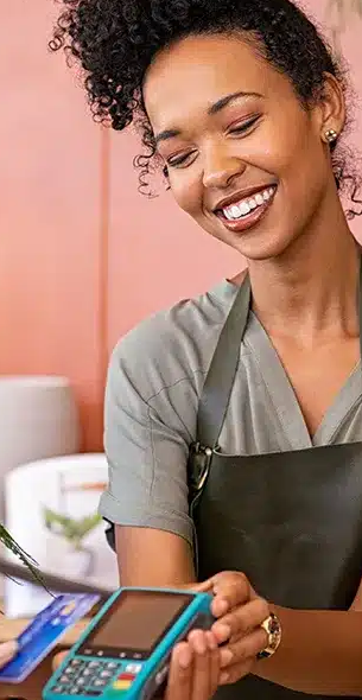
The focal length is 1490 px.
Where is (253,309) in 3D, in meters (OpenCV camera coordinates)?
(0.09, -0.05, 1.96)

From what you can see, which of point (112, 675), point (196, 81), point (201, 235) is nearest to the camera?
point (112, 675)

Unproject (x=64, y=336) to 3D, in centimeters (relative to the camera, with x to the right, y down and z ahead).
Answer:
(-29, -3, 369)

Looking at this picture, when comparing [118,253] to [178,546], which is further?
[118,253]

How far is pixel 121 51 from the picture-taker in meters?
1.84

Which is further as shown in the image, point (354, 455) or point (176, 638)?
point (354, 455)

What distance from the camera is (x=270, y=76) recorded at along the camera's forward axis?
1.77m

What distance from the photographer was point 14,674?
3.74 ft

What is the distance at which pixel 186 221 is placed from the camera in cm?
359

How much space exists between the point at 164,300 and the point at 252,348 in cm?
173

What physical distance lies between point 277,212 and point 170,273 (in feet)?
6.13

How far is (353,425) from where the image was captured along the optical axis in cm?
184

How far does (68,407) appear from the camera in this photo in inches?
136

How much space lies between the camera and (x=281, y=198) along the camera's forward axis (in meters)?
1.76

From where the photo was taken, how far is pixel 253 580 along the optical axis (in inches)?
73.6

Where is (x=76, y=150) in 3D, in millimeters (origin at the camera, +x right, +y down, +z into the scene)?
(-255, -487, 3630)

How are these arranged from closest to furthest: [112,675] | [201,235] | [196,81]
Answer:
[112,675]
[196,81]
[201,235]

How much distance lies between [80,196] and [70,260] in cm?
16

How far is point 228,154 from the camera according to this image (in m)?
1.74

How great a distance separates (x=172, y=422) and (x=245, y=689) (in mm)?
342

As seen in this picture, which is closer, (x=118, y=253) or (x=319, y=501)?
(x=319, y=501)

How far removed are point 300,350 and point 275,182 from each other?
264mm

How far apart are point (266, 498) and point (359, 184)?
1.57ft
